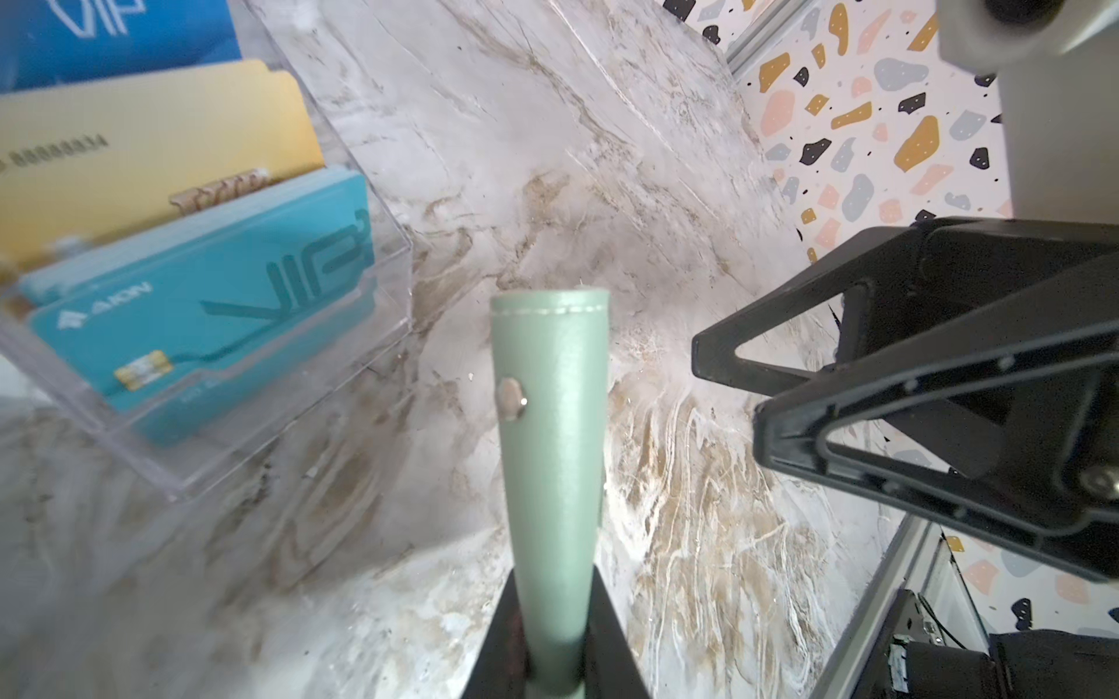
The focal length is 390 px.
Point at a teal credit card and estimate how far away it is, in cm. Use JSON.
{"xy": [184, 326], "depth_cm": 11.4}
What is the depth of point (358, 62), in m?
0.222
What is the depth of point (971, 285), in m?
0.116
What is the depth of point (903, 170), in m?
0.556
